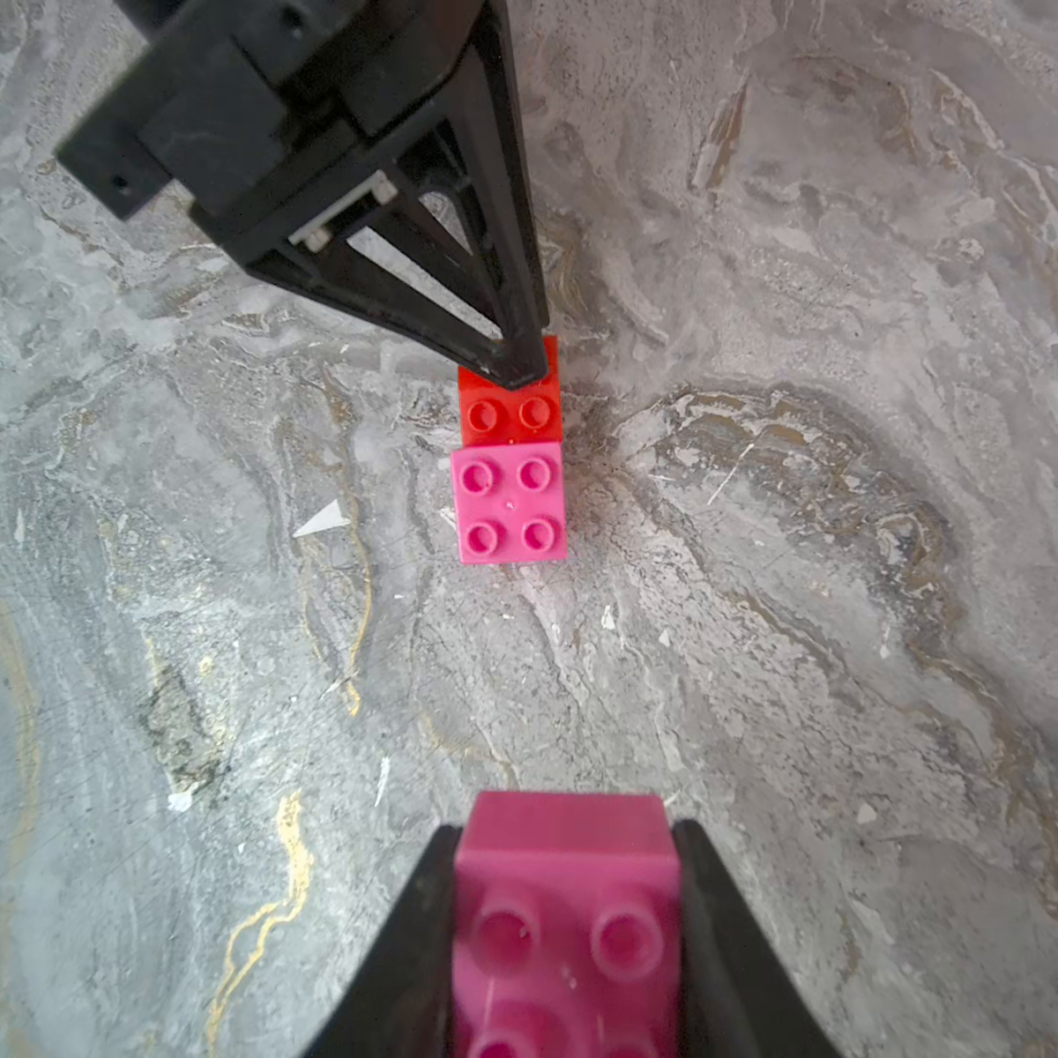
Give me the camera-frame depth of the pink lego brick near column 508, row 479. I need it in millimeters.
171

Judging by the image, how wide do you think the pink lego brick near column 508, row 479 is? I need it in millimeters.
31

